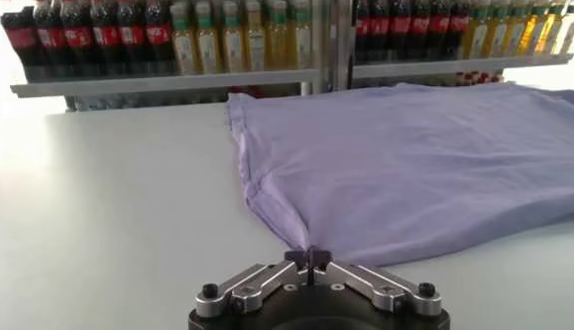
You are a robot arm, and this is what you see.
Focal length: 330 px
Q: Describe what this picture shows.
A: A gripper holds the edge of a light purple cloth spread on a white surface, with rows of bottled drinks behind it.
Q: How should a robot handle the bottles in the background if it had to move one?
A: Grip one bottle firmly around its body and lift it straight up without knocking its neighbours.
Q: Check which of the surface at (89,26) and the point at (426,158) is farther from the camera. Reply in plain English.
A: The surface at (89,26), I'd say.
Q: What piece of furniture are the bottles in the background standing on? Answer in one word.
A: Shelves
